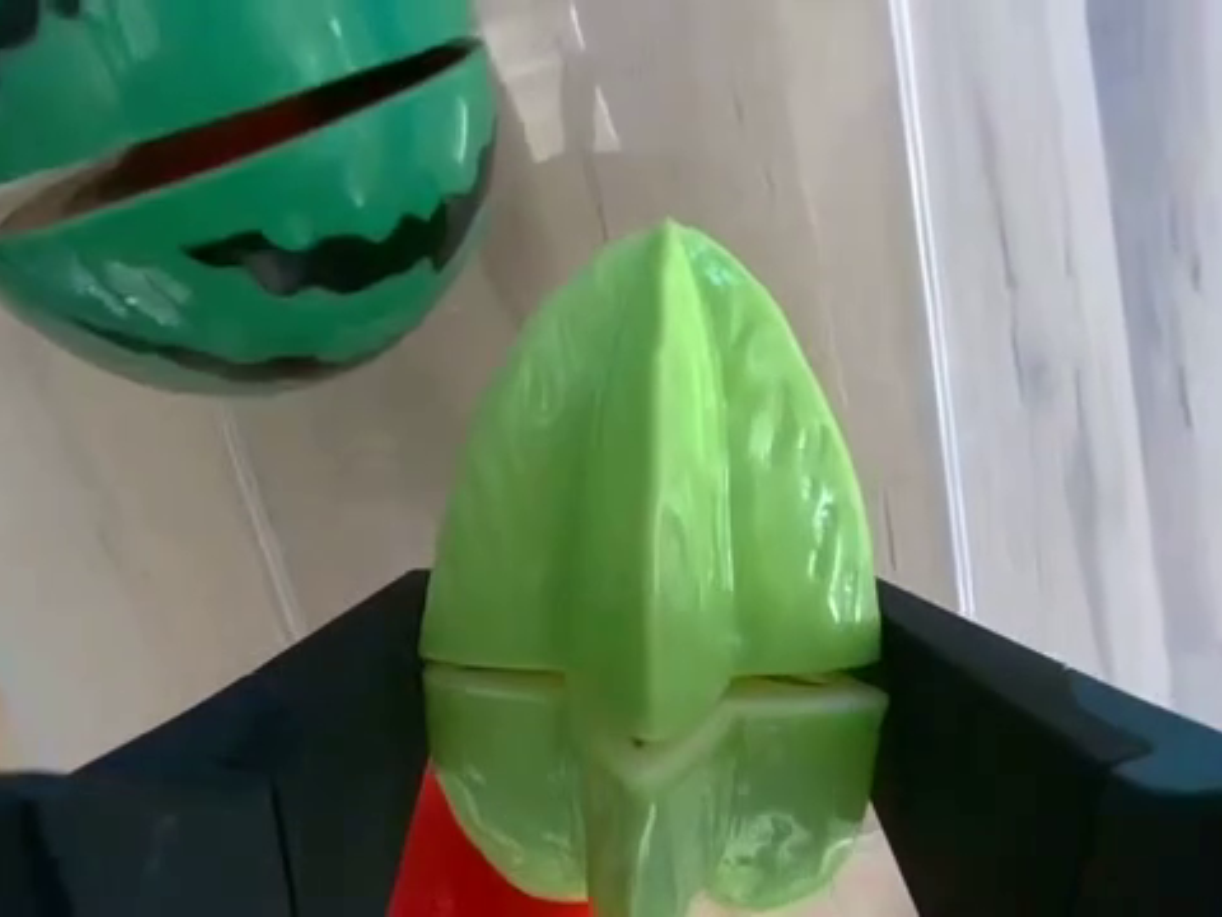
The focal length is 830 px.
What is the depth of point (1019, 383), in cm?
13.8
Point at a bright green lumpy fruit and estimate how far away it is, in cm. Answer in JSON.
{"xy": [653, 625], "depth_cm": 7.4}
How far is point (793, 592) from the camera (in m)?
0.08
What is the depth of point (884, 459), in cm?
14.2
